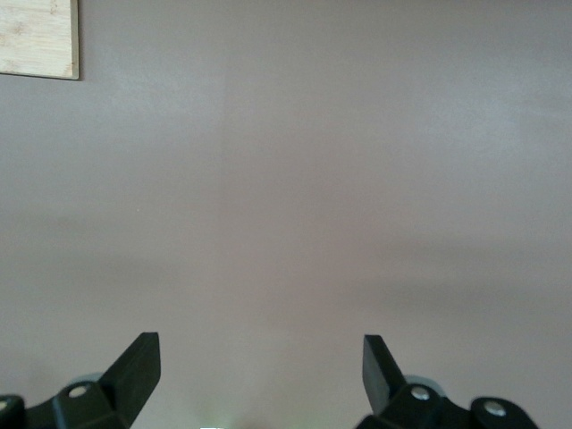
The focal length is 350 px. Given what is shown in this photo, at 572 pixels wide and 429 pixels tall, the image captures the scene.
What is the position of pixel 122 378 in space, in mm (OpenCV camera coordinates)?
(-56, 55, 115)

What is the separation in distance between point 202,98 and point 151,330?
41.6cm

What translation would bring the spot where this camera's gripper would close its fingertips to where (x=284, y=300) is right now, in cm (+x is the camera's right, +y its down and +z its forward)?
(0.4, 8.8, 43.9)

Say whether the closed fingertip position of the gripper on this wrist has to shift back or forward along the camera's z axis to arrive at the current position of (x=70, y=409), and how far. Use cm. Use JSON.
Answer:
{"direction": "back", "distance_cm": 6.6}

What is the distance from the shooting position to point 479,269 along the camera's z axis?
57.9 centimetres

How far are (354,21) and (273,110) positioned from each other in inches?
7.03

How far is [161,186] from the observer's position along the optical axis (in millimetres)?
575

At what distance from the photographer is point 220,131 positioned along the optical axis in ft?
1.821

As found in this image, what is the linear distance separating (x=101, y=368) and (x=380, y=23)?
2.509ft

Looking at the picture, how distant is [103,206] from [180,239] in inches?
5.59

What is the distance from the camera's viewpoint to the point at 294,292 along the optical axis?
59.9 cm

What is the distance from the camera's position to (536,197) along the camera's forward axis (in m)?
0.554

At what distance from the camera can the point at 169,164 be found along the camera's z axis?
0.568 meters

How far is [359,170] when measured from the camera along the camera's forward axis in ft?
1.829

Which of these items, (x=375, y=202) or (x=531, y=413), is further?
(x=531, y=413)

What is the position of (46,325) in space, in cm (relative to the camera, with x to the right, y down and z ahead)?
(-44.5, 20.2, 63.0)

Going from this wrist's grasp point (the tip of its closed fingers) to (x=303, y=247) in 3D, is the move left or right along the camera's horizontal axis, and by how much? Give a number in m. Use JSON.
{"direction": "right", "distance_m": 0.036}

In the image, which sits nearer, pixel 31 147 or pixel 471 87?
pixel 471 87

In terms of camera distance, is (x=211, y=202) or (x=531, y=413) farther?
(x=531, y=413)

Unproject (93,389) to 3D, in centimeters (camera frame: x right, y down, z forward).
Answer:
(-6.1, 5.4, 10.6)

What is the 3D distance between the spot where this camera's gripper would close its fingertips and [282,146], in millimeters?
427

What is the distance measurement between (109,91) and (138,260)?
0.929 feet

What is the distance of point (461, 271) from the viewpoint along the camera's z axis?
0.581 metres

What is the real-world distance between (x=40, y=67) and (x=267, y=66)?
36.0 cm

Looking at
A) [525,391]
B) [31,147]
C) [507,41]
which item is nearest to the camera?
[507,41]

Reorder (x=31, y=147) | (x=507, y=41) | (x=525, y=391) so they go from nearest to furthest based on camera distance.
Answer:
(x=507, y=41), (x=31, y=147), (x=525, y=391)

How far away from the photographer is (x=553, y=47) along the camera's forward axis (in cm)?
51.3
